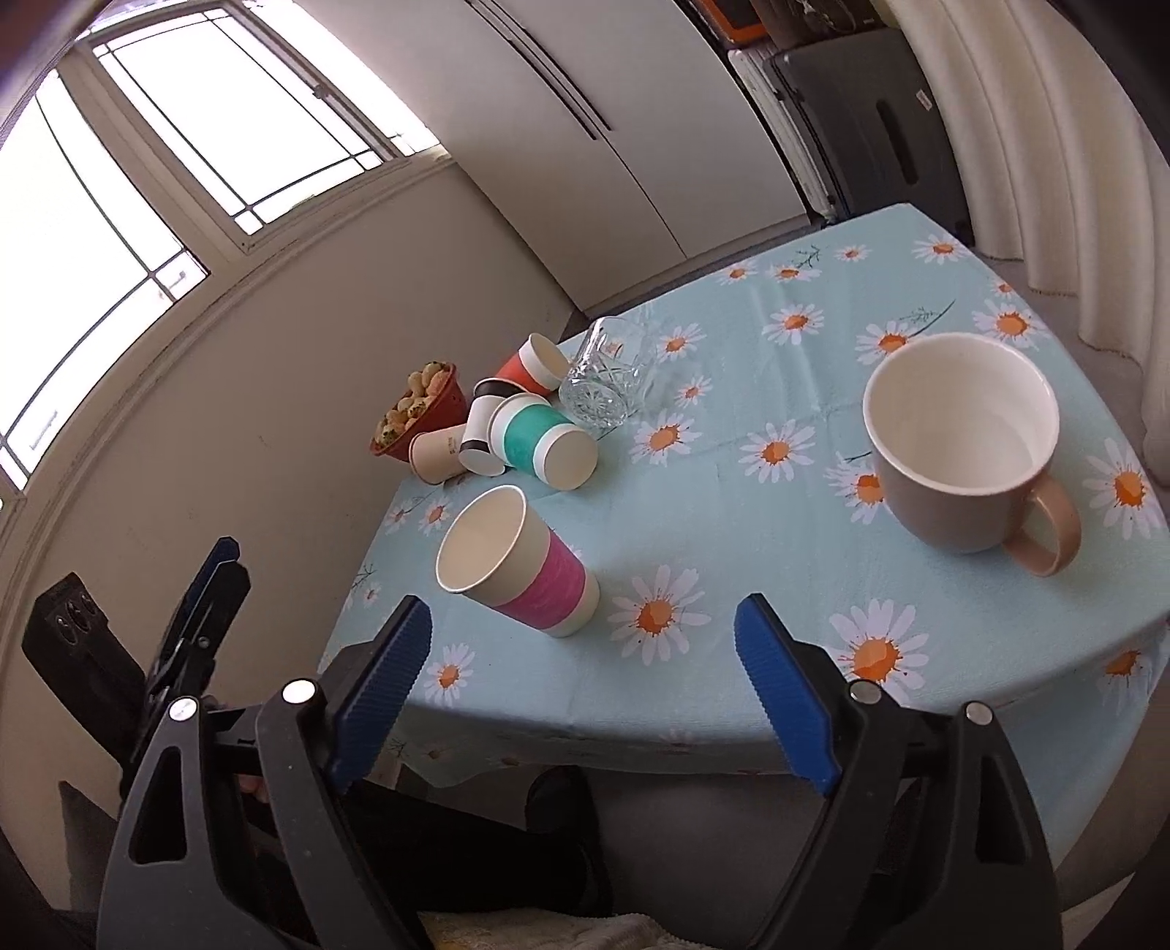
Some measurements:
To slip past the beige mug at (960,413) without contact, should the gripper travel along the right or left part of the frame?

left

If the beige mug and the teal-banded cup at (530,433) were packed into a tray keeping their left-to-right order from the photo, which end would the teal-banded cup go in, left or right?

left

If the rule is 'grab the teal-banded cup unless it is farther from the camera than the beige mug', should the teal-banded cup be grabbed?

no

